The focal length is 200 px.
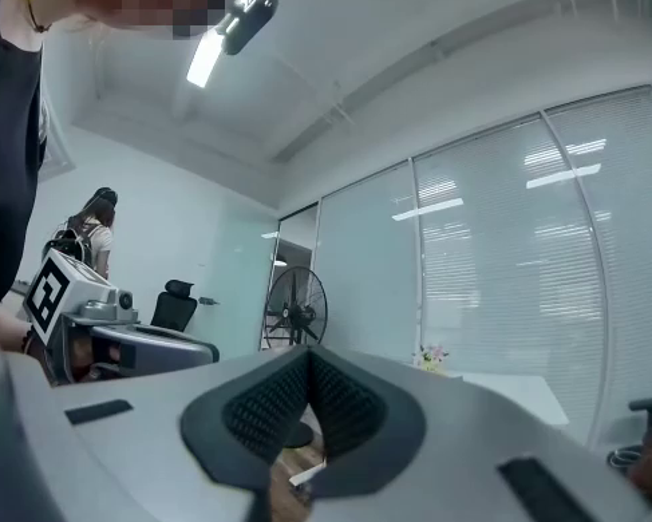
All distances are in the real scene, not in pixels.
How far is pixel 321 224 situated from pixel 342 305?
2.928 feet

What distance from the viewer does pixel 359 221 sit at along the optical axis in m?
1.739

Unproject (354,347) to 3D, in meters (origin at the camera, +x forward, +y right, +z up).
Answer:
(1.469, 0.216, -0.652)

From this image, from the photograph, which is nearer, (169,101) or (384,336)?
(384,336)

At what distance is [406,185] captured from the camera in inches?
58.35

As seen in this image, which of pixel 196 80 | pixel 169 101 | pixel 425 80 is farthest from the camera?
pixel 169 101

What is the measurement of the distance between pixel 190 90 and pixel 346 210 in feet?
7.408

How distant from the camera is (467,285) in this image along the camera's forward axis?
41.18 inches

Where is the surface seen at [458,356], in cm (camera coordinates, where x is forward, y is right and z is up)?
(98.1, 74.3, -54.0)

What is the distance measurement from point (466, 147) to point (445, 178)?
0.291m

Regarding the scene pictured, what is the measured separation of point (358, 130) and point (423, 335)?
2.109 meters

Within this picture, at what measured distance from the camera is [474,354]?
0.922m

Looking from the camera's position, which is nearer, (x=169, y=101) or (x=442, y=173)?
(x=442, y=173)

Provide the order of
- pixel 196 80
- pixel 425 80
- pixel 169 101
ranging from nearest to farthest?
1. pixel 196 80
2. pixel 425 80
3. pixel 169 101

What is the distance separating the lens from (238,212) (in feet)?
7.909

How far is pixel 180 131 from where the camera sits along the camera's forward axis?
6.256 feet

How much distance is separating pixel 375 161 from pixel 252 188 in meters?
1.729

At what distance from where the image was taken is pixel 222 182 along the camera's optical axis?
2289 mm

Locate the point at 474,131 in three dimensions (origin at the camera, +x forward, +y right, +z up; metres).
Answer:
(1.079, 1.057, 0.872)

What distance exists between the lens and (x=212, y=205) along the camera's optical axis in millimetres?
2171

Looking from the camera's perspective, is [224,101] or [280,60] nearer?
[280,60]

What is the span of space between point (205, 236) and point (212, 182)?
711 millimetres

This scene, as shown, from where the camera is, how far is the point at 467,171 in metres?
1.147
